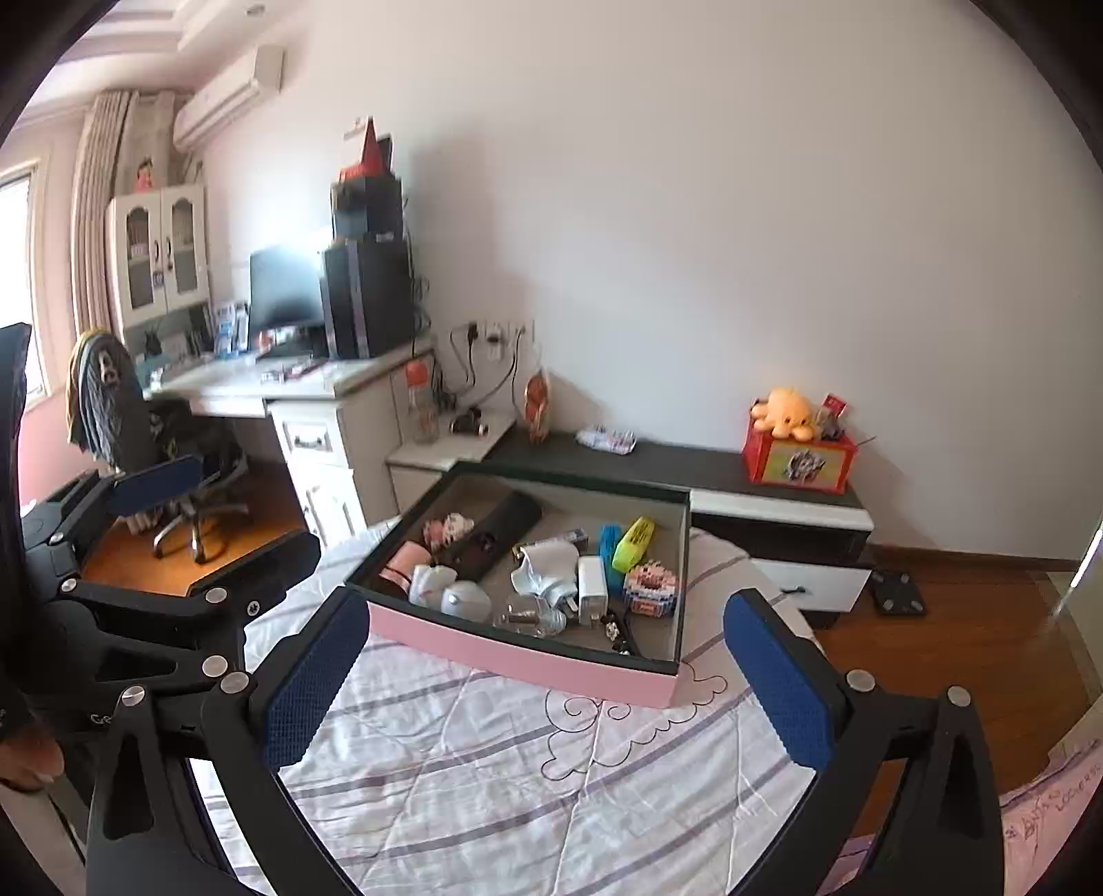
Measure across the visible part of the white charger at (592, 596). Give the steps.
Physical size ≈ 5.9 cm
Opposite edges: (591, 556), (593, 622)
Size in pixels = sqrt((593 - 591)^2 + (622 - 556)^2) = 66 px
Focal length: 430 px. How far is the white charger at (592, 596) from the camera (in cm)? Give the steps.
Distance = focal length * physical size / size in pixels = 430 * 5.9 / 66 = 38.4 cm
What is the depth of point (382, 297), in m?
1.168
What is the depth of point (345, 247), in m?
1.013
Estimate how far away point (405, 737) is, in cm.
26.0
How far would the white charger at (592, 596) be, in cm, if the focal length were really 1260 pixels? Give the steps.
Distance = focal length * physical size / size in pixels = 1260 * 5.9 / 66 = 112.6 cm
